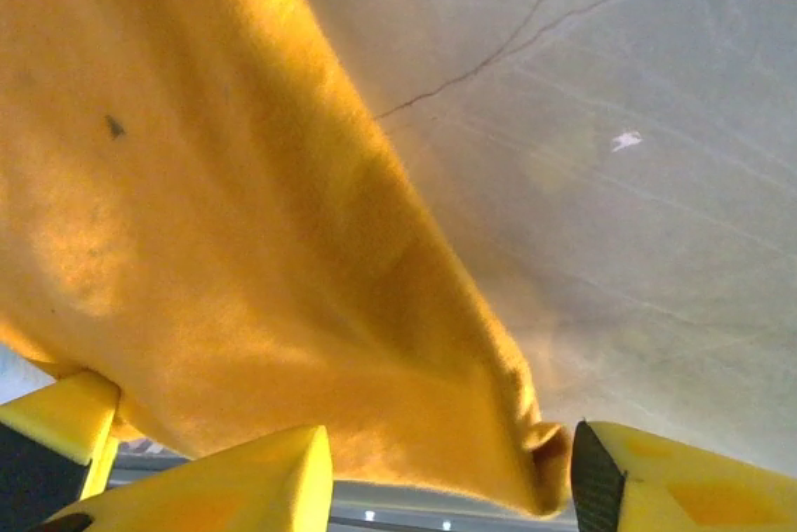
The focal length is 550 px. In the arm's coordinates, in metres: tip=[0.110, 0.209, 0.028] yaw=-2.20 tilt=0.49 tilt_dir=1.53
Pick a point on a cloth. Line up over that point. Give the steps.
Cloth: pixel (222, 246)
Going straight down, the gripper lands at: (477, 392)
Error right in the picture ≈ -0.051 m
Error up in the picture ≈ 0.020 m
Picture right, in the arm's axes = (cos(yaw), sin(yaw)) = (cos(-2.20), sin(-2.20)) = (-0.589, -0.808)
Picture up, in the arm's axes = (-sin(yaw), cos(yaw)) = (0.808, -0.589)
Move = error right × picture right + error up × picture up = -0.051 × (-0.589, -0.808) + 0.020 × (0.808, -0.589) = (0.046, 0.029) m
Goal = tip + move = (0.110, 0.209) + (0.046, 0.029) = (0.156, 0.238) m
Distance to move = √(0.046² + 0.029²) = 0.054 m
Already lined up (within 0.02 m)? 0.054 ≥ 0.02, so no
